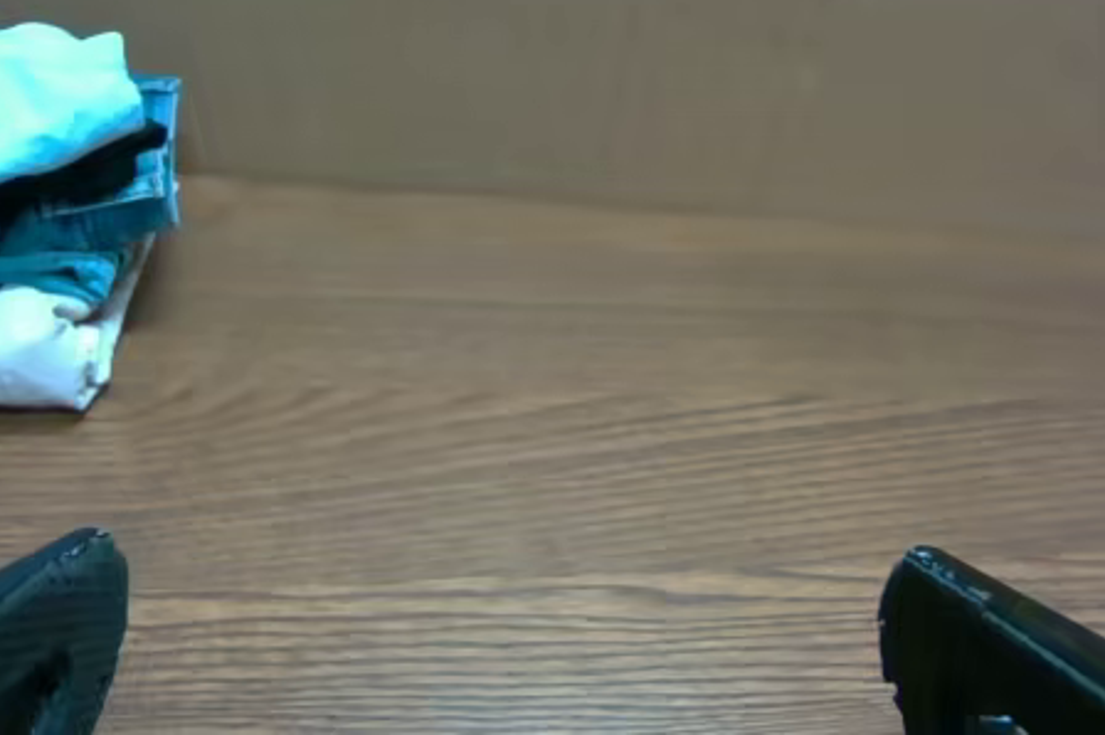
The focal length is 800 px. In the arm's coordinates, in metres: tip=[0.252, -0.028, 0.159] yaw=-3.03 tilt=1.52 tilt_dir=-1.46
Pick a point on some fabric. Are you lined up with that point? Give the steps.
Fabric: pixel (11, 351)
Spot straight below the gripper: below the picture
Gap right in the picture ~ -0.183 m
Gap up in the picture ~ 0.201 m
Picture right, in the arm's axes = (cos(yaw), sin(yaw)) = (cos(-3.03), sin(-3.03)) = (-0.994, -0.111)
Picture up, in the arm's axes = (-sin(yaw), cos(yaw)) = (0.111, -0.994)
Move = gap right * picture right + gap up * picture up = -0.183 * (-0.994, -0.111) + 0.201 * (0.111, -0.994) = (0.204, -0.179) m
Goal = tip + move = (0.252, -0.028) + (0.204, -0.179) = (0.456, -0.207) m
Length of the move = sqrt(0.204**2 + (-0.179)**2) = 0.271 m
Lined up (within 0.02 m)? 0.271 >= 0.02, so no
